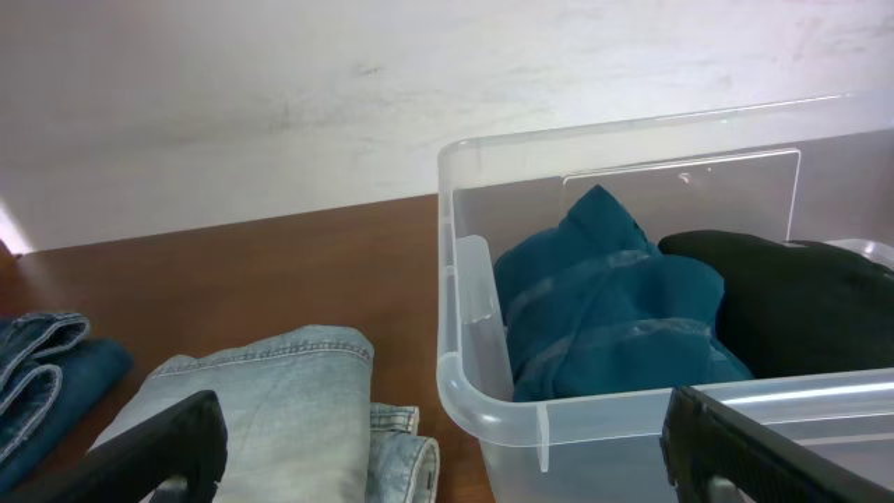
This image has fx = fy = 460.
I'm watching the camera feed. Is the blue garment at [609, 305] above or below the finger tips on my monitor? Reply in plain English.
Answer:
The blue garment at [609, 305] appears above the finger tips in the shot.
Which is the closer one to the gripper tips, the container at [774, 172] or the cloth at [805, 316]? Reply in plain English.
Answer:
Between the container at [774, 172] and the cloth at [805, 316], the closer to the fingers is the cloth.
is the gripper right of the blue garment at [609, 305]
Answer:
No.
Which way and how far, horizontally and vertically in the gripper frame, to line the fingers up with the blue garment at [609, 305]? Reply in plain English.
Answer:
Aligning the claw with the blue garment at [609, 305] in the gripper's own frame takes 97 millimetres to the right and 75 millimetres down.
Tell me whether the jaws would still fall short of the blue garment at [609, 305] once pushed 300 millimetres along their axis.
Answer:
No.
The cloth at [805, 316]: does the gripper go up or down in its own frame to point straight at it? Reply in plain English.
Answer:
For pointing at the cloth at [805, 316], the required vertical shift in the gripper frame is down.
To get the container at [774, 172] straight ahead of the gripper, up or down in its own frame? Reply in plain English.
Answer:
To aim directly at the container at [774, 172], the end effector must shift, in its own frame, down.
